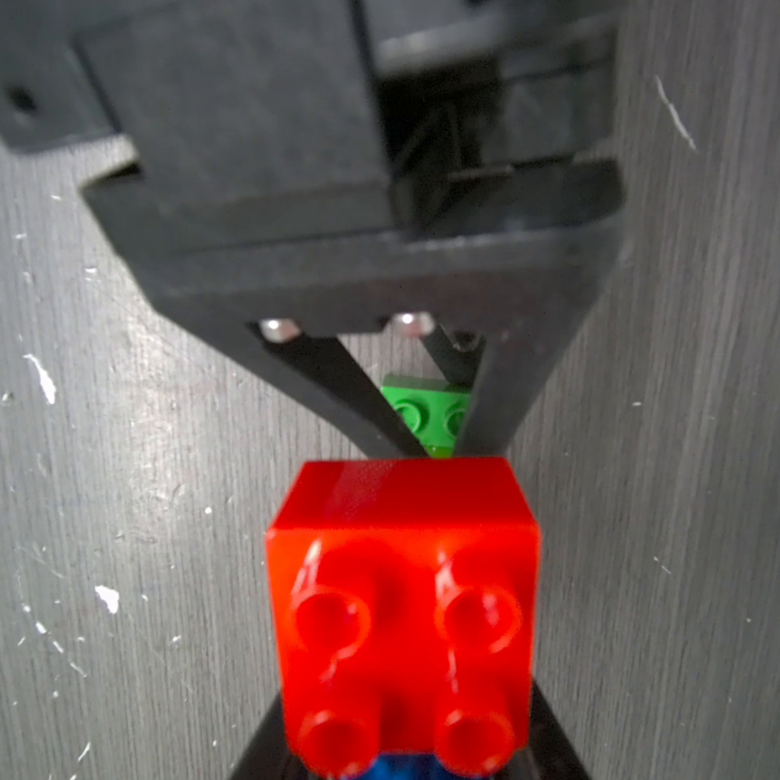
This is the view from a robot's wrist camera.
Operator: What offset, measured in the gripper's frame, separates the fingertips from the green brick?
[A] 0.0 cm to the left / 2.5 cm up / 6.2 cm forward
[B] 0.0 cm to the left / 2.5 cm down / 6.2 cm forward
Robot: A
